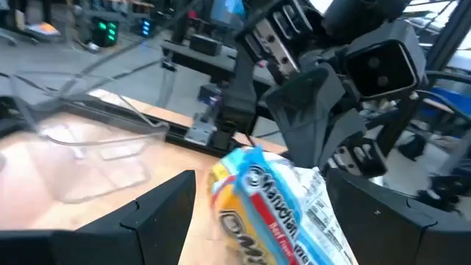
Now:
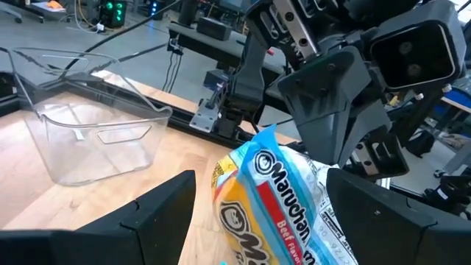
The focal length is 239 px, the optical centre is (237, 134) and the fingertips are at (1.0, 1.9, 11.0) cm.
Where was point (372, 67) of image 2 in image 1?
[346, 80]
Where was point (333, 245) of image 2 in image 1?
[318, 237]
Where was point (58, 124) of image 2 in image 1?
[59, 143]
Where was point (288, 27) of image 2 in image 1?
[270, 47]
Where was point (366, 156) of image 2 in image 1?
[349, 159]
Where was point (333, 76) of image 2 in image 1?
[312, 89]
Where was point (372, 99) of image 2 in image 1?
[348, 108]
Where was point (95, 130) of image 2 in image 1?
[94, 148]
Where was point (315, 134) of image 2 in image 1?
[298, 141]
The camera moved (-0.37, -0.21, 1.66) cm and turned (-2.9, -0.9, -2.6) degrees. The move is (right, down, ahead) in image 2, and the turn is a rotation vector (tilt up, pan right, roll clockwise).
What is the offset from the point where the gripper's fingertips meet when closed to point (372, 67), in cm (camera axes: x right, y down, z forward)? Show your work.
Match in image 1: (346, 80)
Lens distortion: small
Without the rotation = (346, 80) rotated by (2.9, 0.9, 2.6) degrees = (355, 72)
Parallax in x = 355 - 372 = -17 px
Pixels from centre = 355 - 237 = 118 px
Depth = (focal length * move right - pixels from centre * move ahead) / parallax = (239 * (-0.37) - 118 * 1.66) / (-17) = (-88.43 - 195.88) / (-17) = -284.31 / (-17) = 16.7 cm
Right of the camera ~ 9.6 cm
Down from the camera ~ -4.8 cm
Offset = (right, down, depth) - fingertips = (9.6, -4.8, 16.7) - (1.0, 1.9, 11.0) = (8.6, -6.7, 5.7) cm
Would closing now pinch that exact spot? no
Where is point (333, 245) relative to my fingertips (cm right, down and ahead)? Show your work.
Match in image 1: (318, 237)
Lens distortion: small
Without the rotation = (318, 237) rotated by (2.9, 0.9, 2.6) degrees = (316, 227)
Parallax in y = 227 - 245 = -18 px
Pixels from centre = 227 - 134 = 93 px
Depth = (focal length * move down - pixels from centre * move ahead) / parallax = (239 * (-0.21) - 93 * 1.66) / (-18) = (-50.19 - 154.38) / (-18) = -204.57 / (-18) = 11.4 cm
Right of the camera = (x - centre x) * depth / focal length = (333 - 237) * 11.4 / 239 = 4.6 cm
Down from the camera = (y - centre y) * depth / focal length = (245 - 134) * 11.4 / 239 = 5.3 cm
Offset = (right, down, depth) - fingertips = (4.6, 5.3, 11.4) - (1.0, 1.9, 11.0) = (3.6, 3.4, 0.4) cm
Would closing now pinch that exact spot? no
